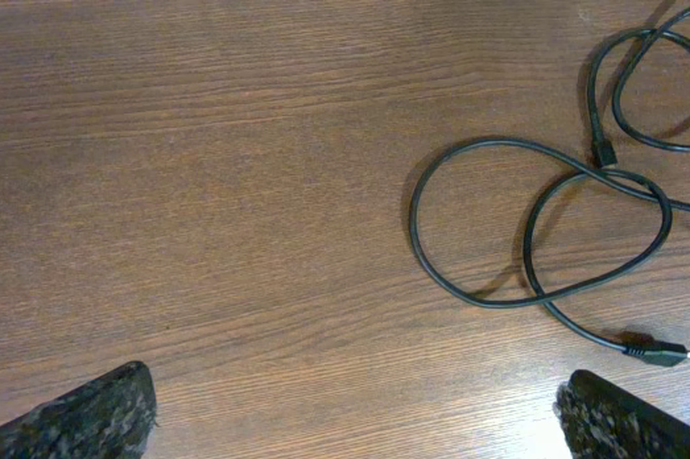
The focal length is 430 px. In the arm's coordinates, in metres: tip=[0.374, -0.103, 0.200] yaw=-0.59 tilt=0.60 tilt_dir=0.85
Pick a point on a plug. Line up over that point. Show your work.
Plug: pixel (661, 354)
Spot straight below the gripper: (338, 326)
Gap right in the picture: about 0.242 m
Gap up in the picture: about -0.020 m
Picture right, in the arm's axes = (cos(yaw), sin(yaw)) = (cos(-0.59), sin(-0.59)) = (0.831, -0.556)
Picture up, in the arm's axes = (-sin(yaw), cos(yaw)) = (0.556, 0.831)
Move = gap right * picture right + gap up * picture up = 0.242 * (0.831, -0.556) + (-0.020) * (0.556, 0.831) = (0.190, -0.151) m
New position = tip + move = (0.374, -0.103) + (0.190, -0.151) = (0.564, -0.254) m
Length of the move = sqrt(0.190^2 + (-0.151)^2) = 0.243 m
Lined up before the move (within 0.02 m)? 0.243 >= 0.02, so no
